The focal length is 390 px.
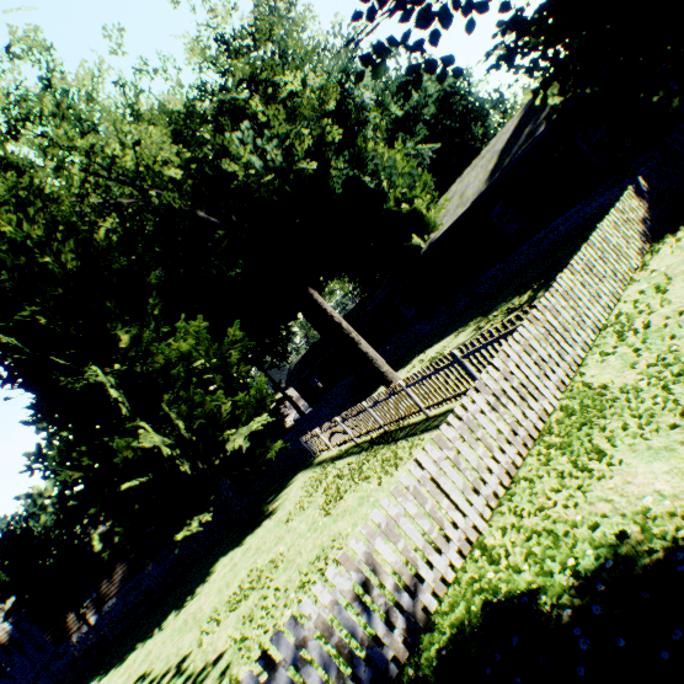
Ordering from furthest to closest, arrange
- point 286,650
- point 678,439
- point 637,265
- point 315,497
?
point 315,497
point 637,265
point 678,439
point 286,650

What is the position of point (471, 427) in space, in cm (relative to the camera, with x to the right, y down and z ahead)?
(181, 120, 545)

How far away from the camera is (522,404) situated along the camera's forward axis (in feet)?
19.6

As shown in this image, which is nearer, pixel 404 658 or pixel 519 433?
pixel 404 658

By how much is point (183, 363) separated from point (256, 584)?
9088 mm

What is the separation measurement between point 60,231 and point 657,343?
67.5ft

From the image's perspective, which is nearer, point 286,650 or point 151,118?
point 286,650

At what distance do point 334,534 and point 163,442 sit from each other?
7.87m

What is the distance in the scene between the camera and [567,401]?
20.4 ft

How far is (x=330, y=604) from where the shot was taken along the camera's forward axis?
3921mm

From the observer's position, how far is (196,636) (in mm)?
9440

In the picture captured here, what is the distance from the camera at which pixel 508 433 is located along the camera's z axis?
5.66 m

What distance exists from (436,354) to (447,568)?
14866 mm

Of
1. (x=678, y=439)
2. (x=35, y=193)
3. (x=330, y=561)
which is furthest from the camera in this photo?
(x=35, y=193)

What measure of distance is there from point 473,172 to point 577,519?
2344 centimetres

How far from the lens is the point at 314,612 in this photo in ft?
12.6

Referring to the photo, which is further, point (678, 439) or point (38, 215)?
point (38, 215)

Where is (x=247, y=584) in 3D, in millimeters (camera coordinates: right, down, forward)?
(-2549, 6580, 10370)

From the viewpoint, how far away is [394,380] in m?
18.7

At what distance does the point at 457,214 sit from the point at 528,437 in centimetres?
1785

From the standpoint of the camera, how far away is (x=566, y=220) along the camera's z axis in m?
18.9

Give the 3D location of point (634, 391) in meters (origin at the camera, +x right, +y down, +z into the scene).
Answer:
(3.85, 0.67, 5.17)

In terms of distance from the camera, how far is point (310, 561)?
8.37m
